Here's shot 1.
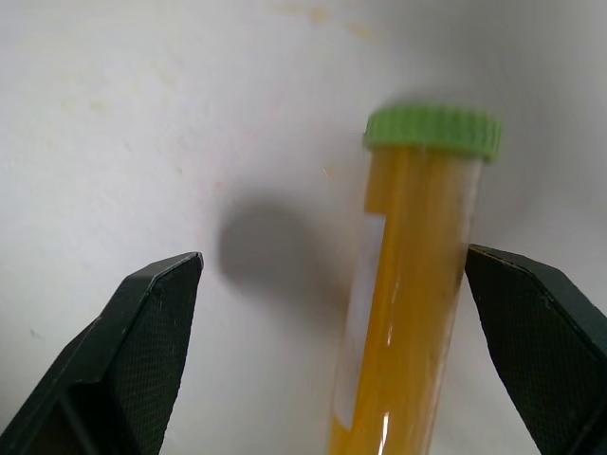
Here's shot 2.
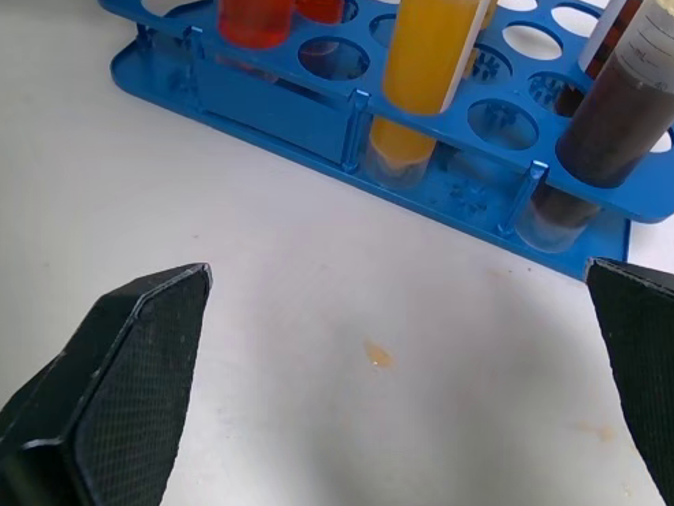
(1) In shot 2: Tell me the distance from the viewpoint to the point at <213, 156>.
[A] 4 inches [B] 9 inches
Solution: B
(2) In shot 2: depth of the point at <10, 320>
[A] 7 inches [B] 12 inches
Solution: A
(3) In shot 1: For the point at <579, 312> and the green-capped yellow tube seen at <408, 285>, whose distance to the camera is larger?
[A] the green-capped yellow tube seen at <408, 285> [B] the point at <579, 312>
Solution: A
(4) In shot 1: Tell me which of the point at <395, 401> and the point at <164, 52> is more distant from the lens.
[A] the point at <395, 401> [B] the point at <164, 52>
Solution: B
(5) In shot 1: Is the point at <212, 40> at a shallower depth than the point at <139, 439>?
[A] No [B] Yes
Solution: A
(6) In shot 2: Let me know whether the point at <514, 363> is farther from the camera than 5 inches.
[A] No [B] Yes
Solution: B
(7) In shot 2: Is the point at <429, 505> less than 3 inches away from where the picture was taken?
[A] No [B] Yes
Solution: A
